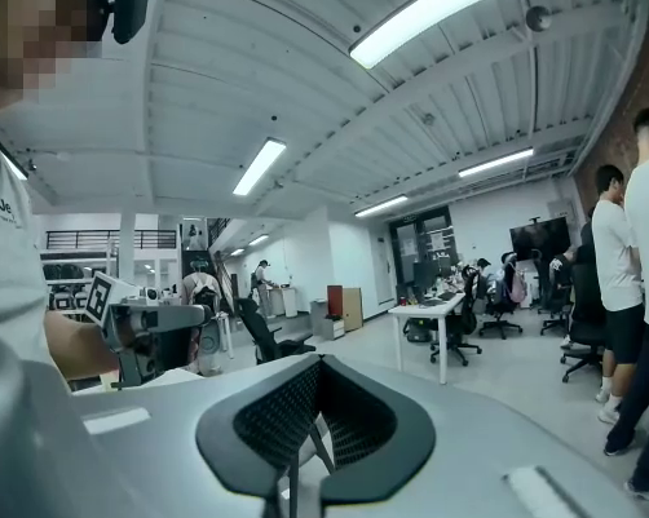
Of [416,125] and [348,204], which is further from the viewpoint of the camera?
[348,204]

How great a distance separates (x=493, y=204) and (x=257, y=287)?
18.585 ft

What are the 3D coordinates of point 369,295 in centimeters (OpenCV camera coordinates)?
(109.7, 89.0, 469.4)

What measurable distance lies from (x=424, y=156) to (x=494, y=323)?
2929mm

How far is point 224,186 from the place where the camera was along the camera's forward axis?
3.03 metres

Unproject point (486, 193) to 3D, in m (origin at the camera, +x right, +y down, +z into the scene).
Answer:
(3.806, -1.548, 3.688)

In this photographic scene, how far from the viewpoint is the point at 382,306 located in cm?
498.5

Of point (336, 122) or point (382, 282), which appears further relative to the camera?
point (382, 282)

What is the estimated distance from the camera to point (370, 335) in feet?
11.42

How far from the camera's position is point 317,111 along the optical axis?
5.834ft

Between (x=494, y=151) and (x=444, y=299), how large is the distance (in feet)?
8.62

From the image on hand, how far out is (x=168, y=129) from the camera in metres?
1.54

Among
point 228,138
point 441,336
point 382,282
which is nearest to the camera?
point 441,336

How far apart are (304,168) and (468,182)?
10.737ft

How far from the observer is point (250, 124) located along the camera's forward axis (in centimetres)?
180.7

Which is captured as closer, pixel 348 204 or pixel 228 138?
pixel 228 138

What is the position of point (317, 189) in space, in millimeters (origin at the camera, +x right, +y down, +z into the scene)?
(-130, -1283, 3471)

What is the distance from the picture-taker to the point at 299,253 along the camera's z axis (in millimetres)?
4872

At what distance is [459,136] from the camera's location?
2.20 m

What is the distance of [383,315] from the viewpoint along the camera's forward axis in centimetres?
485.1

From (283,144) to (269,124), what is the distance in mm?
475

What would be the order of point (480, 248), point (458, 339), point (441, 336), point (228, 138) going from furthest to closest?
1. point (480, 248)
2. point (458, 339)
3. point (228, 138)
4. point (441, 336)

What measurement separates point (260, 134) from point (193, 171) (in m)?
1.24
